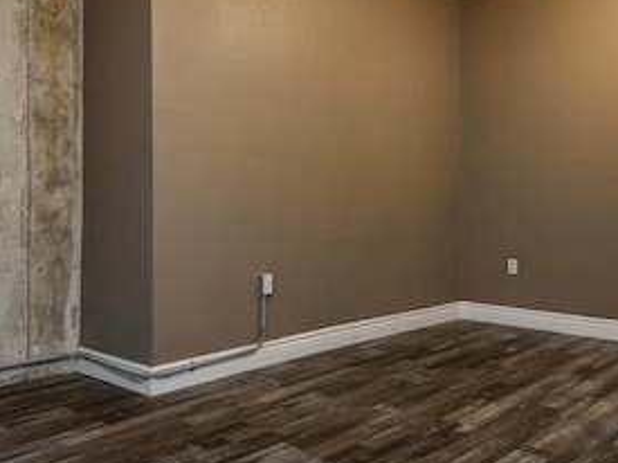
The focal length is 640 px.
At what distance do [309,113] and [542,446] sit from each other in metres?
2.39

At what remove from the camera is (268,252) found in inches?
153

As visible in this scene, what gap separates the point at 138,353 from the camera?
340cm

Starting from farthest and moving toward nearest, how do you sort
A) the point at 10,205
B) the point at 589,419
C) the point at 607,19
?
1. the point at 607,19
2. the point at 10,205
3. the point at 589,419

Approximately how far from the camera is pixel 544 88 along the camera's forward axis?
15.9 ft

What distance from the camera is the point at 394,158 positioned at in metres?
4.79

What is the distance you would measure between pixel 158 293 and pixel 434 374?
64.3 inches

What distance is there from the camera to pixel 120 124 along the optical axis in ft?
11.4

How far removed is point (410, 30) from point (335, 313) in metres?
2.26

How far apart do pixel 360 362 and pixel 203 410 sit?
119 centimetres

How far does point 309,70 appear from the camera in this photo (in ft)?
13.4

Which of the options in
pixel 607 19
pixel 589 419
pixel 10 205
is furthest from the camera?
pixel 607 19

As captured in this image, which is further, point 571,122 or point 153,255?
point 571,122

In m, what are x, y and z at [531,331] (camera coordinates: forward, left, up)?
(4.90, -1.70, -0.75)

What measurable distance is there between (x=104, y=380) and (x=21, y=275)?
2.43ft

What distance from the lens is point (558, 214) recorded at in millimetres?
4843

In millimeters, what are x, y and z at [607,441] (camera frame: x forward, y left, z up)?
(2700, -1252, -872)

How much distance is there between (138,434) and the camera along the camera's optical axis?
2.79 m

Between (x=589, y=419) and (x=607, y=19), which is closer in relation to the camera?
(x=589, y=419)

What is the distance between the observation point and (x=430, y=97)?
16.7 feet

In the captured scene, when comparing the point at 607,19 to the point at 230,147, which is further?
the point at 607,19

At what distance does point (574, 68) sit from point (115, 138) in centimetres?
334

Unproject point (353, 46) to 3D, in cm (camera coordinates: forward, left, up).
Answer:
(442, -32, 131)
